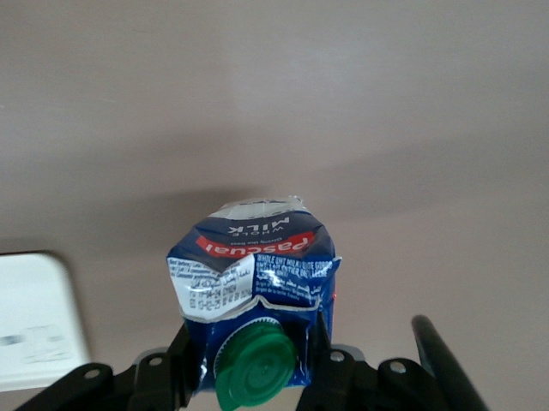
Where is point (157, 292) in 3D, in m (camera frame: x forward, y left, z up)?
(0.478, 0.172, -0.124)

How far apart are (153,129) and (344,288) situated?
34.8 centimetres

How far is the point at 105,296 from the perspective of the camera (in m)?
0.474

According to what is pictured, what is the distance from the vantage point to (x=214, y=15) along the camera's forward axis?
1.256ft

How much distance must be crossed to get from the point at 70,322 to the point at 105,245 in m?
0.134

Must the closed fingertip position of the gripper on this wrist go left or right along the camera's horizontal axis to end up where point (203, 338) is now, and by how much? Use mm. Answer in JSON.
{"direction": "left", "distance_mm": 18}

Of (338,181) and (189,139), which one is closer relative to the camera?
(189,139)

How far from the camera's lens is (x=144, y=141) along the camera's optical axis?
1.370ft

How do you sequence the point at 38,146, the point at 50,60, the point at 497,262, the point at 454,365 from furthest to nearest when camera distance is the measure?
the point at 497,262, the point at 38,146, the point at 50,60, the point at 454,365

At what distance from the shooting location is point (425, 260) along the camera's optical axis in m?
0.494

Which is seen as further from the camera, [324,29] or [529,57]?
[529,57]

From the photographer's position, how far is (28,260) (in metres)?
0.443

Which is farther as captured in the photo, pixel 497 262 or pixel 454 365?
pixel 497 262

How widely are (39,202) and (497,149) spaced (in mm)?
619

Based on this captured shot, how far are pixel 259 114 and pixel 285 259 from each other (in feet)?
1.058

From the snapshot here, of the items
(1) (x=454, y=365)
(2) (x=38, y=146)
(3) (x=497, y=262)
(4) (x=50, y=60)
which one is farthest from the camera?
(3) (x=497, y=262)

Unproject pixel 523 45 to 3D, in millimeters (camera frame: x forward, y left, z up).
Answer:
(416, -312, 204)

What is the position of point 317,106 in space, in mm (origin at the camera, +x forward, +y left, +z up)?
(420, -52, 127)

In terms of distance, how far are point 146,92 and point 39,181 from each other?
183mm

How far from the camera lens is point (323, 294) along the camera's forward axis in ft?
0.437

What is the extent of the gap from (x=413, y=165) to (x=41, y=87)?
477 mm

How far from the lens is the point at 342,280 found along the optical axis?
493mm

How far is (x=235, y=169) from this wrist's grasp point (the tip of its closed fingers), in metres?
0.296

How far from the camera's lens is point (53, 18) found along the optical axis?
0.372 metres

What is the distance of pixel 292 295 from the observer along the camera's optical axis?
0.129 m

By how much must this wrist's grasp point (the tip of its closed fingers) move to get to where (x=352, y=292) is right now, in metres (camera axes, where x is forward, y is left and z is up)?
(0.337, -0.125, -0.070)

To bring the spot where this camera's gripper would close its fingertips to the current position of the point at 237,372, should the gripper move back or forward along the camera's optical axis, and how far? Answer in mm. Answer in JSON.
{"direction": "back", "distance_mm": 40}
